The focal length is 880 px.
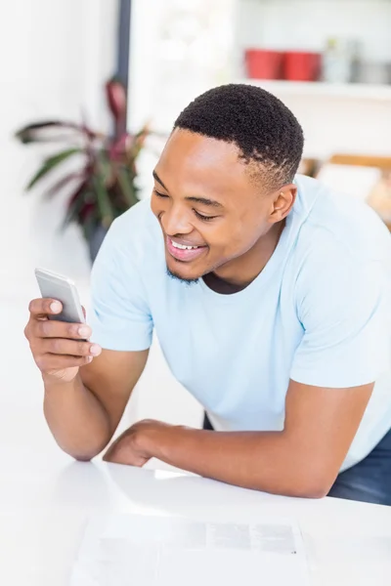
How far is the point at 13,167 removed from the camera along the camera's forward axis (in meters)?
2.80

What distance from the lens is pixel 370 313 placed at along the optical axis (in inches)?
47.8

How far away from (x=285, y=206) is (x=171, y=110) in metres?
2.33

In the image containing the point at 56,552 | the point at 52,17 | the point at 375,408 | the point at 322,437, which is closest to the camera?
the point at 56,552

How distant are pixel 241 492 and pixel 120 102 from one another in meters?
2.25

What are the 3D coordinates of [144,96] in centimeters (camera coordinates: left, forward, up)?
(21, 351, 79)

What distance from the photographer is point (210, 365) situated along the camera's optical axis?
138 centimetres

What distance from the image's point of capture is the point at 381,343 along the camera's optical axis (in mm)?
1240

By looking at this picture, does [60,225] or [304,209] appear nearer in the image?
[304,209]

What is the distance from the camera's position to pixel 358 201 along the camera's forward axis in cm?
137

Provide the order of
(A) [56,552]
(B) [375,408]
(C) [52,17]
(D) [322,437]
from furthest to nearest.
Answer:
(C) [52,17]
(B) [375,408]
(D) [322,437]
(A) [56,552]

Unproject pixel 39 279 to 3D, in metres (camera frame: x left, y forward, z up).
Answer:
(0.20, 1.12, 0.02)

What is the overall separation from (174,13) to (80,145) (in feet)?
2.39

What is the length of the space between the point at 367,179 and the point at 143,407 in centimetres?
134

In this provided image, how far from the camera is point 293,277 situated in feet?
4.16

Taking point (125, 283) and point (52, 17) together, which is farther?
point (52, 17)

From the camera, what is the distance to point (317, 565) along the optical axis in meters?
0.99

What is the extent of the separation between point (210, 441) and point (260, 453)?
80 mm

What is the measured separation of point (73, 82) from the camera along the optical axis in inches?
124

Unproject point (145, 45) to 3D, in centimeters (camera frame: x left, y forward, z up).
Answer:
(20, 346, 98)

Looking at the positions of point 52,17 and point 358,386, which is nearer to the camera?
point 358,386

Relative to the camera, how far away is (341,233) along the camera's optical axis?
1.26 m

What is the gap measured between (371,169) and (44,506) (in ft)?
7.90
